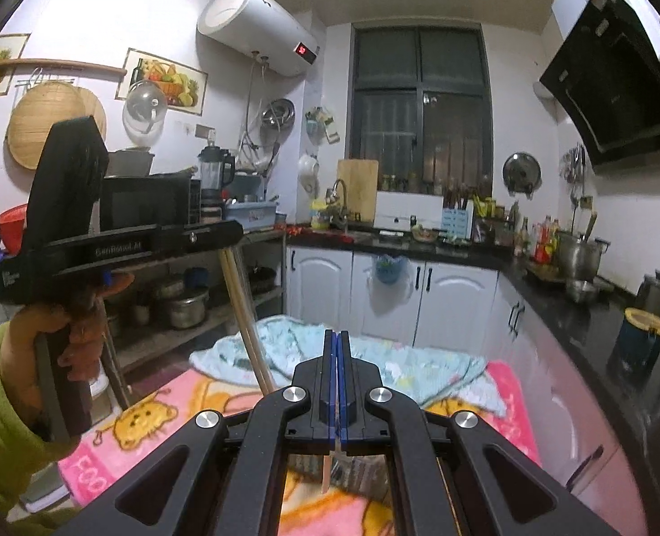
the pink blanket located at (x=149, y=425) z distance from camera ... 0.39 m.
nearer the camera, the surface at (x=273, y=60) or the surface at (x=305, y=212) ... The surface at (x=273, y=60).
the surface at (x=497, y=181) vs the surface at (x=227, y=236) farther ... The surface at (x=497, y=181).
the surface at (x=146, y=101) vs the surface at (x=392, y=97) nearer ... The surface at (x=146, y=101).
